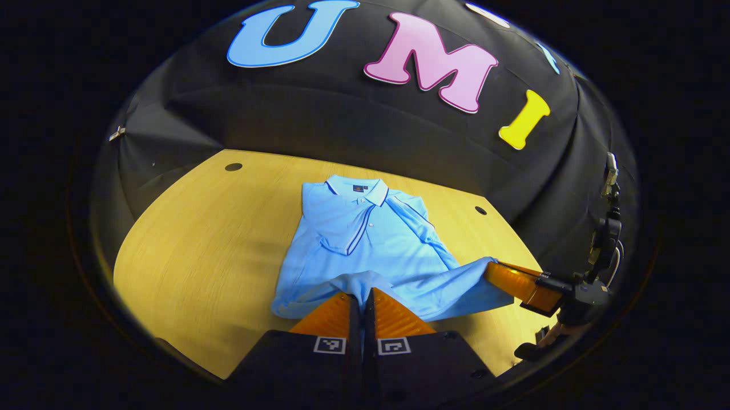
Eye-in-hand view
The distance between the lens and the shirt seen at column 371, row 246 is 307 millimeters.
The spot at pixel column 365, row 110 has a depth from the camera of 412 millimeters.
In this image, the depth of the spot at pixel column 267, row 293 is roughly 192 millimeters.
